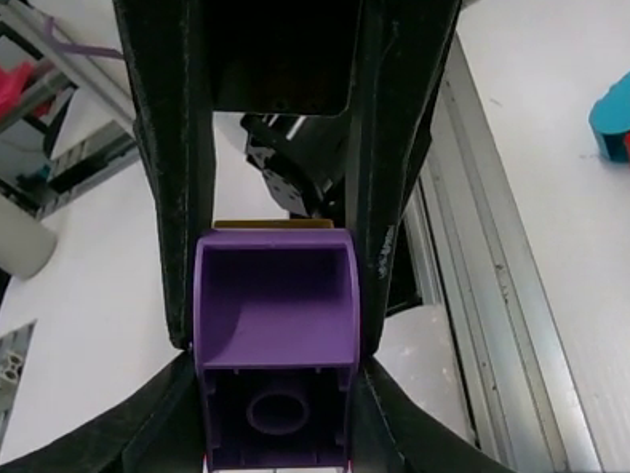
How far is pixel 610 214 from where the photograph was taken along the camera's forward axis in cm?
42.2

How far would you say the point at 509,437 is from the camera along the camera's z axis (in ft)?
1.24

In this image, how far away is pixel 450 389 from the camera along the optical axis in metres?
0.40

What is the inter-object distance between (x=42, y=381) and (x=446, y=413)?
488 mm

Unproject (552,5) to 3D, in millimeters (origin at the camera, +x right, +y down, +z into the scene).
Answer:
(214, -207, 582)

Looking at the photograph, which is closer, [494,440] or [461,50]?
[494,440]

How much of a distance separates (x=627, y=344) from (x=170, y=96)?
33.2 centimetres

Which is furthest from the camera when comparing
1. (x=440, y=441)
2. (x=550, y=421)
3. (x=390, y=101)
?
(x=550, y=421)

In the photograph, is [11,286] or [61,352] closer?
[61,352]

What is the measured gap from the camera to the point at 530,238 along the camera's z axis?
44.7 cm

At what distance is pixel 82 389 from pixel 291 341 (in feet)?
1.90

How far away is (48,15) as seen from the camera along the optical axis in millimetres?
474

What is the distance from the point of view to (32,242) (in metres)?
0.82

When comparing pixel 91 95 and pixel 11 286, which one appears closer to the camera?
pixel 91 95

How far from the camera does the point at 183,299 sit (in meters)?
0.13

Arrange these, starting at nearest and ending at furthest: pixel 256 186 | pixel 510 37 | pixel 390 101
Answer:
pixel 390 101 < pixel 510 37 < pixel 256 186

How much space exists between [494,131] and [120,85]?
0.45 m

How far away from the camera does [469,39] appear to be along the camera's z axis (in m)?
0.62

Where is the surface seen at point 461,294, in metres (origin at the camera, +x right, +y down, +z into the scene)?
(0.107, 0.043, 0.459)

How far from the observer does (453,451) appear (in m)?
0.08

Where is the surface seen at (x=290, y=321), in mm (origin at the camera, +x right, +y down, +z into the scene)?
(-5, 17, 125)

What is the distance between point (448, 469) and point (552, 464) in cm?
31.9

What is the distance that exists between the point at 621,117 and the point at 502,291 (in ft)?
0.46
